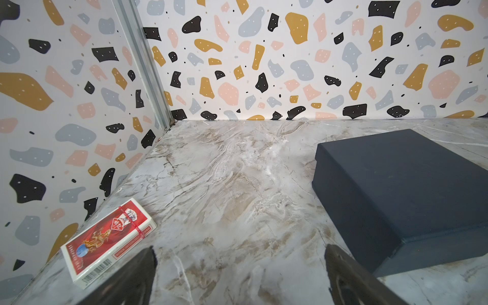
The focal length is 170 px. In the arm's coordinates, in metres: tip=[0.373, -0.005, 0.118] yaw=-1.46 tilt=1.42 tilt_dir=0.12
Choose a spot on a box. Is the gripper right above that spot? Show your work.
Box: at (402, 194)
Going straight down, the gripper lands: below the picture
Offset right in the picture ≈ 0.147 m
Offset up in the picture ≈ 0.061 m
Picture right, in the arm's axes = (cos(yaw), sin(yaw)) = (cos(-1.46), sin(-1.46)) = (0.111, -0.994)
Picture up, in the arm's axes = (-sin(yaw), cos(yaw)) = (0.994, 0.111)
Move = offset right × picture right + offset up × picture up = 0.147 × (0.111, -0.994) + 0.061 × (0.994, 0.111) = (0.077, -0.139) m
Goal = tip + move = (0.373, -0.005) + (0.077, -0.139) = (0.450, -0.144) m
Length of the move = √(0.077² + (-0.139)²) = 0.159 m
Lined up (within 0.02 m)? 0.159 ≥ 0.02, so no
